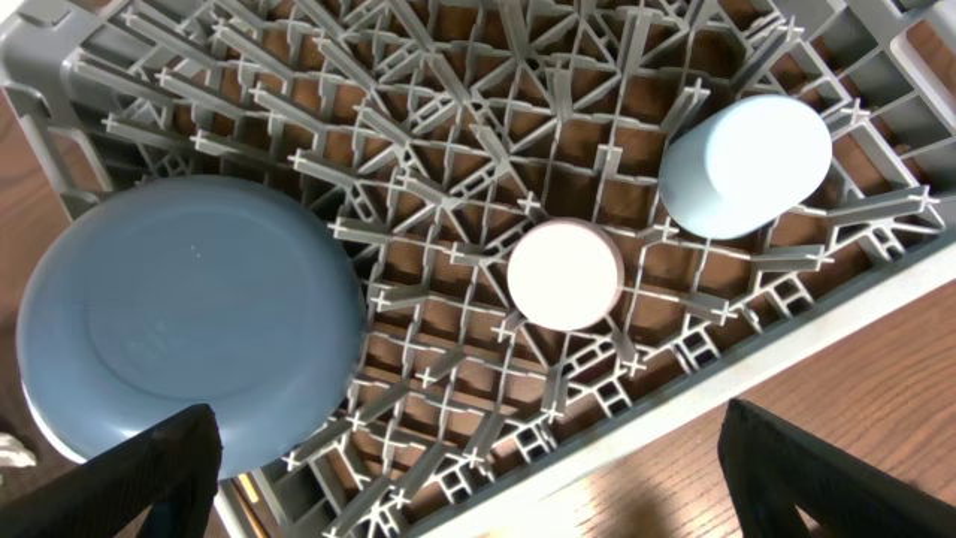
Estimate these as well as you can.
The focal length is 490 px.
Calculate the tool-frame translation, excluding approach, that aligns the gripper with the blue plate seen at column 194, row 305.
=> The alignment correction needed for the blue plate seen at column 194, row 305 in the end effector's frame is 166 mm to the left and 68 mm down.
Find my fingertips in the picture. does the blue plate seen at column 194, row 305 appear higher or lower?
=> In the picture, the blue plate seen at column 194, row 305 appears higher than the fingertips.
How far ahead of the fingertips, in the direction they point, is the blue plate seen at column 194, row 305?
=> Projected onto the approach axis, the distance from the fingertips to the blue plate seen at column 194, row 305 comes to 177 mm.
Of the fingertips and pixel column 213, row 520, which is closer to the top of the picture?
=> The fingertips are closer to the top edge than pixel column 213, row 520.
